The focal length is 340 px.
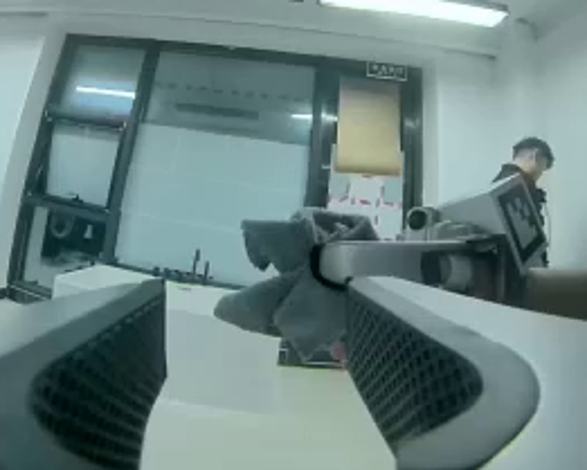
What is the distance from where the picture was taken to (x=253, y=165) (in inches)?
115.37

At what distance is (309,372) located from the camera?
279.5cm

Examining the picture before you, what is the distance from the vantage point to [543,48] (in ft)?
7.538

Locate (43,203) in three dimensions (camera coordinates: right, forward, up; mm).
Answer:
(-2343, 2774, 156)

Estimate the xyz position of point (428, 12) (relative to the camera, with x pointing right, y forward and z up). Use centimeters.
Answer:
(90.3, 176.5, 133.1)

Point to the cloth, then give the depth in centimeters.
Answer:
(300, 297), 19.8 centimeters

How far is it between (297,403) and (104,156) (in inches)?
102.35

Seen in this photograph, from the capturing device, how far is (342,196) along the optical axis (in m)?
2.985

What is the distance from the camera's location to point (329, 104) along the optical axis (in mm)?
2942

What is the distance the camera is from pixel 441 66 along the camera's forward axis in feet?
8.687

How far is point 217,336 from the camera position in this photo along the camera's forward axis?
212.0 centimetres

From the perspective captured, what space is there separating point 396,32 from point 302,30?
0.840 m

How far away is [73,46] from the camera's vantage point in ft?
8.858

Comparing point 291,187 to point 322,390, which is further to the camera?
point 291,187

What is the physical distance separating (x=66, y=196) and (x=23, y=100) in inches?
39.69

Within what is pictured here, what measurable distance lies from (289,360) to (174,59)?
2914 mm

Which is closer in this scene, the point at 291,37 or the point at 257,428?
the point at 257,428

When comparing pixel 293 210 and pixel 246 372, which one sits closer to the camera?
pixel 246 372
